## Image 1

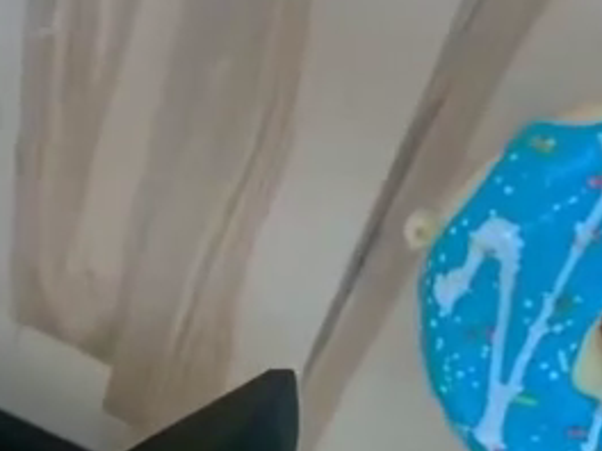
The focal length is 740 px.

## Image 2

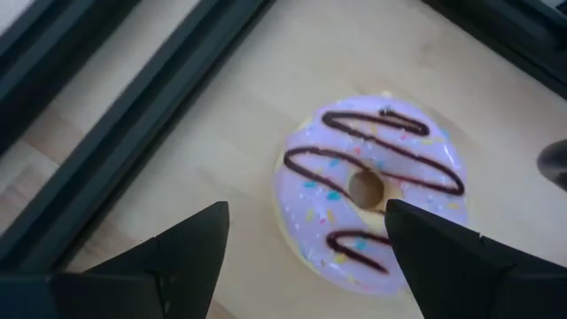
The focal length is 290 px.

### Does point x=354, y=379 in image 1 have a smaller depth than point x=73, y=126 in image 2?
no

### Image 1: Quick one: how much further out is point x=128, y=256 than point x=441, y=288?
5 centimeters

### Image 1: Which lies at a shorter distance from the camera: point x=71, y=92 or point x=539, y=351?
point x=539, y=351

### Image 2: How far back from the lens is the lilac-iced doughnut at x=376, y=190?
12 centimeters

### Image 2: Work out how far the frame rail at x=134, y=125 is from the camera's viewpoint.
12 centimeters

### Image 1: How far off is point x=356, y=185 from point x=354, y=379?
5 centimeters

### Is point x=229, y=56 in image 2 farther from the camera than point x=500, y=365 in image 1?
yes

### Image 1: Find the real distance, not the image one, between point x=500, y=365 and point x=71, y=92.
10 centimeters

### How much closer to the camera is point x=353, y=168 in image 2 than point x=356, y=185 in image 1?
4 centimeters

